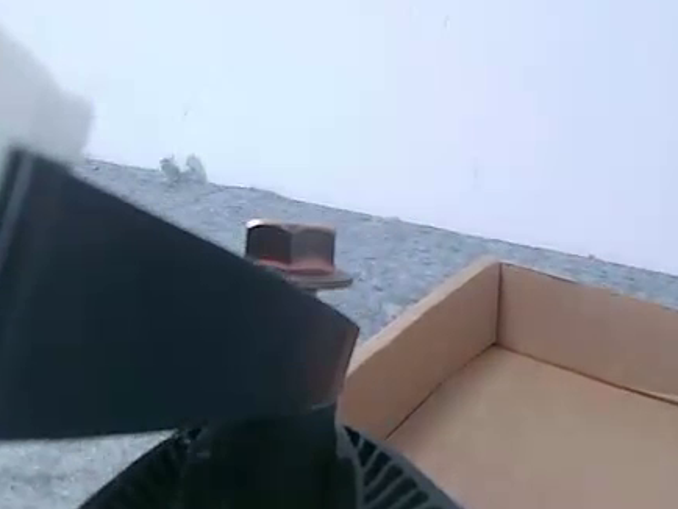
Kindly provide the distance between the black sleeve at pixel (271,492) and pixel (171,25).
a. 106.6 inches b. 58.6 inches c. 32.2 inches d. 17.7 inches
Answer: d
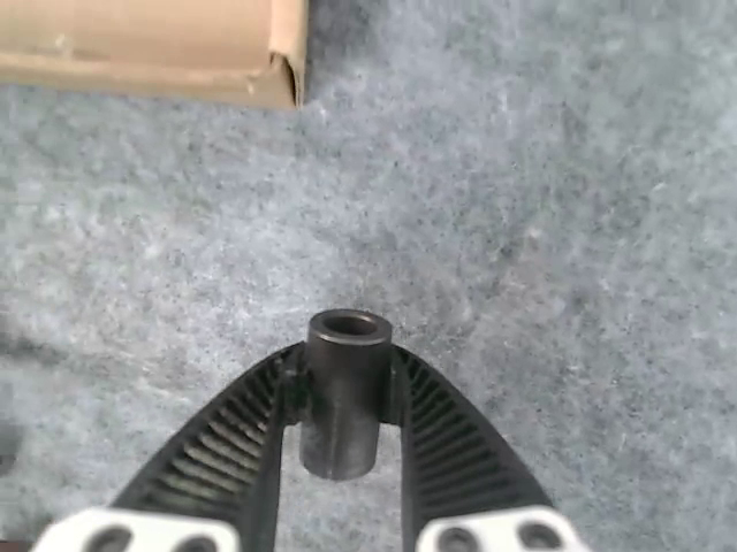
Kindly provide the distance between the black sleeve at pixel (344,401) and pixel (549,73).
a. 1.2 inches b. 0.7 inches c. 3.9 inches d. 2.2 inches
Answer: c
